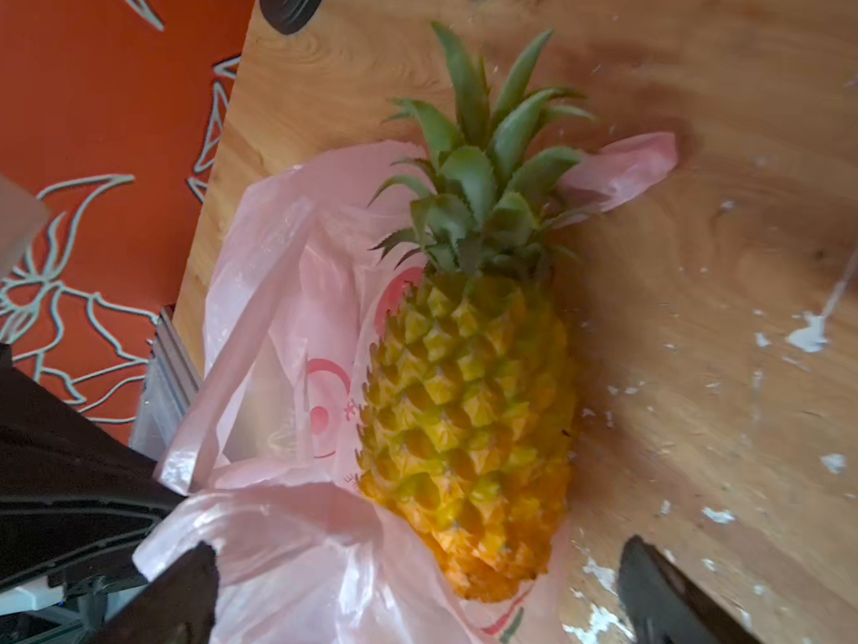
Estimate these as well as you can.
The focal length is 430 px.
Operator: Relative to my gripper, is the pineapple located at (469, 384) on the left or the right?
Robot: right
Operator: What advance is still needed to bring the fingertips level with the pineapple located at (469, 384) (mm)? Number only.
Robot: 77
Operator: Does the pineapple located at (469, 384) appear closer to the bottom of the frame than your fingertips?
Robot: no
